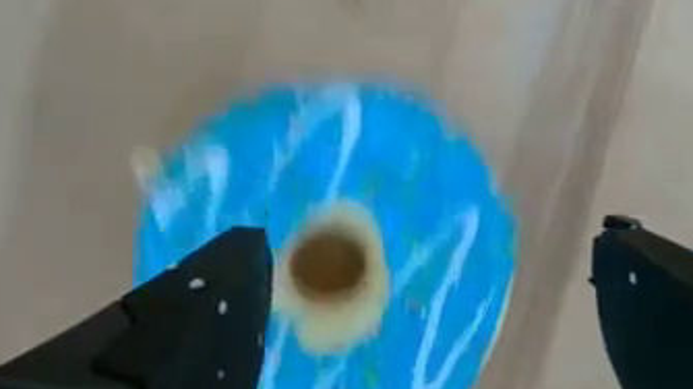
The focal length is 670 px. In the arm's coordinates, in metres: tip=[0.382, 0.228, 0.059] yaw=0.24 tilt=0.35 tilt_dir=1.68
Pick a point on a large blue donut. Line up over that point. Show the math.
Large blue donut: pixel (329, 265)
Going straight down, the gripper lands at: (412, 215)
Offset right in the picture ≈ -0.016 m
Offset up in the picture ≈ -0.012 m
Picture right, in the arm's axes = (cos(yaw), sin(yaw)) = (cos(0.24), sin(0.24)) = (0.971, 0.238)
Picture up, in the arm's axes = (-sin(yaw), cos(yaw)) = (-0.238, 0.971)
Move = offset right · picture right + offset up · picture up = -0.016 · (0.971, 0.238) + (-0.012) · (-0.238, 0.971) = (-0.013, -0.015) m
Goal = tip + move = (0.382, 0.228) + (-0.013, -0.015) = (0.369, 0.213) m
Length of the move = √((-0.013)² + (-0.015)²) = 0.01985 m
Lined up before the move (within 0.02 m)? 0.01985 < 0.02, so yes
